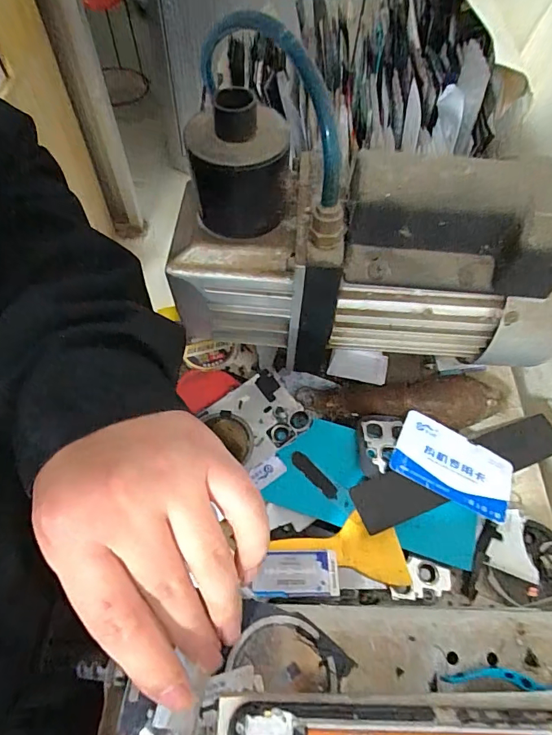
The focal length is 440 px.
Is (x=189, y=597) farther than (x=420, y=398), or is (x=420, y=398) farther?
(x=420, y=398)

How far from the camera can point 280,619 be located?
8.61 inches

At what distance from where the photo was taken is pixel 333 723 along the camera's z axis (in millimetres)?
151

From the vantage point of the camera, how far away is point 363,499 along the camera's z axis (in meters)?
0.298

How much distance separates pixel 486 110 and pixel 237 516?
564 mm

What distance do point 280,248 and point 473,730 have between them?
0.232m

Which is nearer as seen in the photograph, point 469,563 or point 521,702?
point 521,702

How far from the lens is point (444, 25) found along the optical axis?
657mm

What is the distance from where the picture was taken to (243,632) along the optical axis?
214mm

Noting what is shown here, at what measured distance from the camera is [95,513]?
16.3cm

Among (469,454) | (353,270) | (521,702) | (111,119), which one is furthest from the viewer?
(111,119)

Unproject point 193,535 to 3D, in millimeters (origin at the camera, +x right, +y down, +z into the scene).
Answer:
(-34, 69, 179)

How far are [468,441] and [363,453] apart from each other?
83 mm

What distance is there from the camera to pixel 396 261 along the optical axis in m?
0.262

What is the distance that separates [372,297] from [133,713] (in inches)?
9.96

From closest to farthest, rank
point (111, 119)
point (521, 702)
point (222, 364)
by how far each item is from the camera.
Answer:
point (521, 702) → point (222, 364) → point (111, 119)

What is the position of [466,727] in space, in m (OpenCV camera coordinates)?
(0.066, 0.125, 0.152)

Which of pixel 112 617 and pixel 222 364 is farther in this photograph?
pixel 222 364

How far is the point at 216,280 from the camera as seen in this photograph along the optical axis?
26.8 cm

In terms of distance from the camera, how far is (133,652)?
16.9cm

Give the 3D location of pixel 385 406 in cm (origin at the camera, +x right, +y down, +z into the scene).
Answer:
(8.6, 3.1, 34.1)

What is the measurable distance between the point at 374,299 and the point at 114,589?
0.214 m

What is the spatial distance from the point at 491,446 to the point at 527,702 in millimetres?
199
